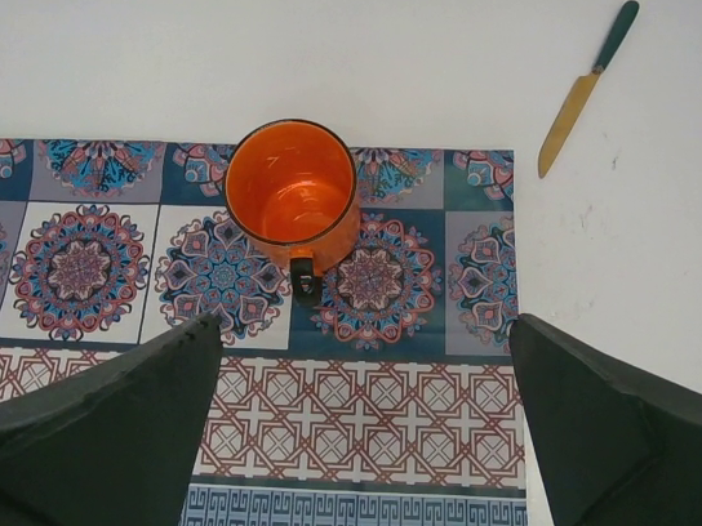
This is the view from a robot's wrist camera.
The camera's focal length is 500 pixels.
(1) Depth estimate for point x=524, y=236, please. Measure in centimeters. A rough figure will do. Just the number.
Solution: 39
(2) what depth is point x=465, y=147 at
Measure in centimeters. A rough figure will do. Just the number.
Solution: 42
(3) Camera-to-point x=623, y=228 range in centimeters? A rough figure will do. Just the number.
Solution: 39
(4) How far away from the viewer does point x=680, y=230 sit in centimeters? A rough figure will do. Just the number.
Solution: 38
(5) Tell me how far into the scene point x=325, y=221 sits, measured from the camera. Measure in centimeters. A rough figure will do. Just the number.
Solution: 41
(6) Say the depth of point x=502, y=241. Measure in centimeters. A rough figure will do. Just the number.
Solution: 39
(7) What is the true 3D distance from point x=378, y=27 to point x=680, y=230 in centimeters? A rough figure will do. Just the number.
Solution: 31
